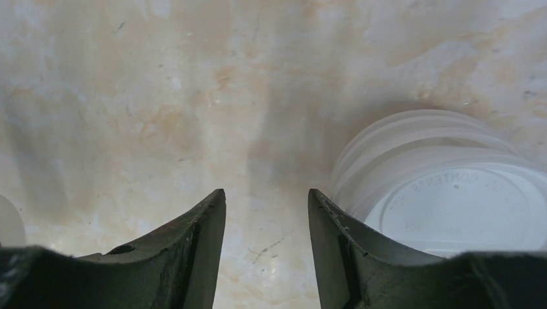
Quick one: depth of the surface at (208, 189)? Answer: 19.2 centimeters
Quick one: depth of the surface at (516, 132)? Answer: 14.3 centimeters
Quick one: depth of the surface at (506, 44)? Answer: 13.4 centimeters
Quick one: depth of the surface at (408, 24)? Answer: 14.0 centimeters
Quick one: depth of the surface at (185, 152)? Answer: 18.8 centimeters
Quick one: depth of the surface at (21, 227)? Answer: 24.2 centimeters
